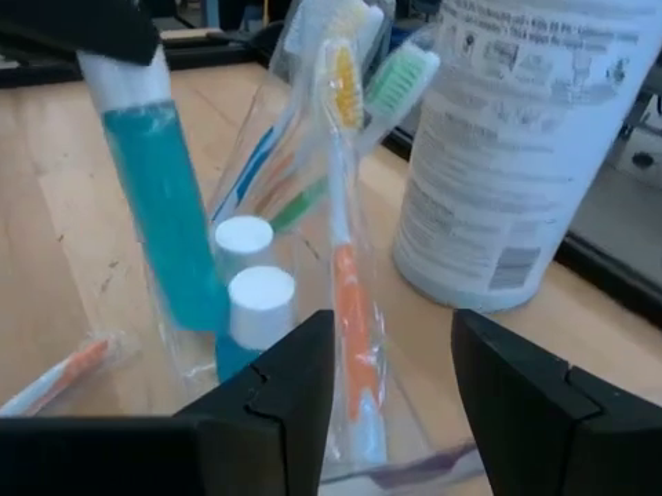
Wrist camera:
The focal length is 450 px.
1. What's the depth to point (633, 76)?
Point (633, 76) sits about 19.4 centimeters away.
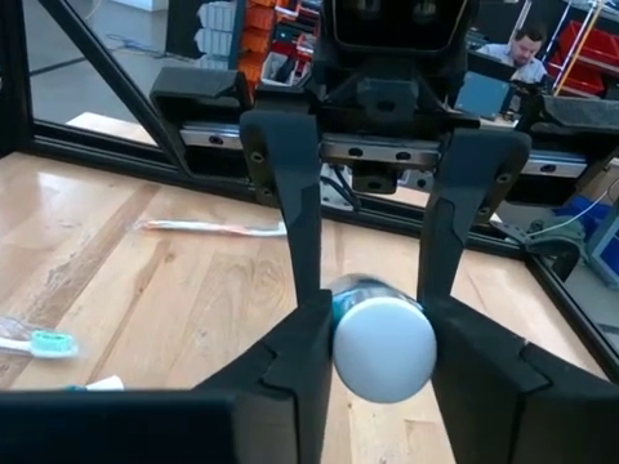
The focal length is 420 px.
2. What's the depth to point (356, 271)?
Point (356, 271) sits about 49.4 centimeters away.
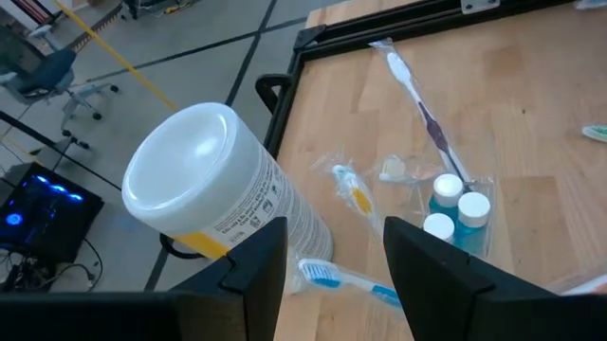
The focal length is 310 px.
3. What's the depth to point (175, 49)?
Point (175, 49) sits about 305.7 centimeters away.
